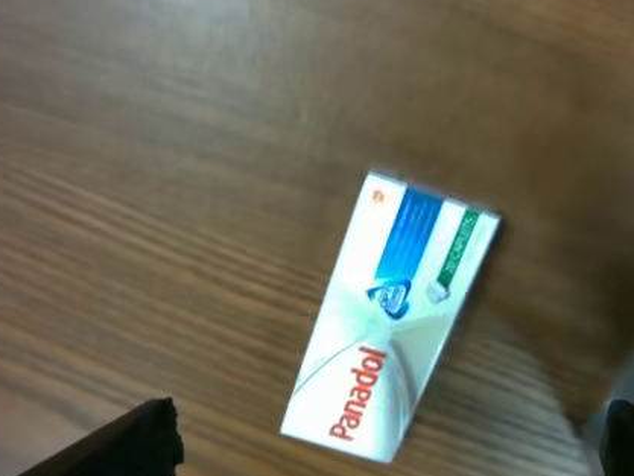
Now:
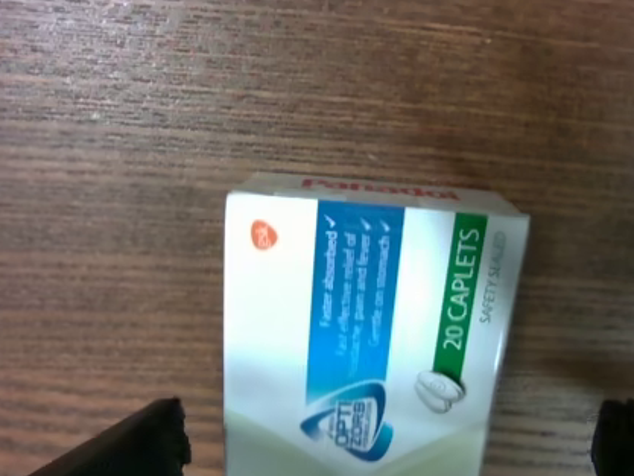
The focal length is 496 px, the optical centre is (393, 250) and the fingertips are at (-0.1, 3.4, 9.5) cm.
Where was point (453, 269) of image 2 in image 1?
[458, 235]
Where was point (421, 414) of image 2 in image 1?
[425, 301]
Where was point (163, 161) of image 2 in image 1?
[329, 148]
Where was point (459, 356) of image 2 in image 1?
[450, 277]
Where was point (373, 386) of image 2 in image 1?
[406, 281]
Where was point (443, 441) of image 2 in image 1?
[431, 318]
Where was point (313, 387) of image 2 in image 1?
[378, 273]
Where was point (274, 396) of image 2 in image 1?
[358, 274]
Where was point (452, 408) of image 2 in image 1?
[440, 302]
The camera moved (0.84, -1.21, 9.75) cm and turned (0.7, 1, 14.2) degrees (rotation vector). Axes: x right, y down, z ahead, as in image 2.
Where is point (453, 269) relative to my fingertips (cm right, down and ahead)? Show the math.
Same point in image 1: (458, 235)
Lens distortion: small
With the camera's turn undone = (458, 235) rotated by (-0.7, -1, -14.2) degrees = (444, 227)
Shift in y = 227 - 269 = -42 px
Pixels from centre = 227 - 250 = -23 px
Depth = (focal length * move down - pixels from centre * move ahead) / shift = (496 * (-1.21) - (-23) * 9.75) / (-42) = (-600.16 - (-224.25)) / (-42) = -375.91 / (-42) = 9.0 cm
Right of the camera = (x - centre x) * depth / focal length = (453 - 393) * 9.0 / 496 = 1.1 cm
Down from the camera = (y - centre y) * depth / focal length = (269 - 250) * 9.0 / 496 = 0.3 cm
Offset = (right, down, depth) - fingertips = (1.1, 0.3, 9.0) - (-0.1, 3.4, 9.5) = (1.2, -3.1, -0.5) cm
Would closing now pinch that exact spot? no
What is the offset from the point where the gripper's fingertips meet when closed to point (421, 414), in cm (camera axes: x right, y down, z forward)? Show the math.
Same point in image 1: (425, 301)
Lens distortion: small
With the camera's turn undone = (425, 301) rotated by (-0.7, -1, -14.2) degrees = (429, 299)
Shift in y = 299 - 414 = -115 px
Pixels from centre = 299 - 250 = 49 px
Depth = (focal length * move down - pixels from centre * move ahead) / shift = (496 * (-1.21) - 49 * 9.75) / (-115) = (-600.16 - 477.75) / (-115) = -1077.91 / (-115) = 9.4 cm
Right of the camera = (x - centre x) * depth / focal length = (421 - 393) * 9.4 / 496 = 0.5 cm
Down from the camera = (y - centre y) * depth / focal length = (414 - 250) * 9.4 / 496 = 3.1 cm
Offset = (right, down, depth) - fingertips = (0.5, 3.1, 9.4) - (-0.1, 3.4, 9.5) = (0.6, -0.3, -0.1) cm
Would closing now pinch that exact spot? yes
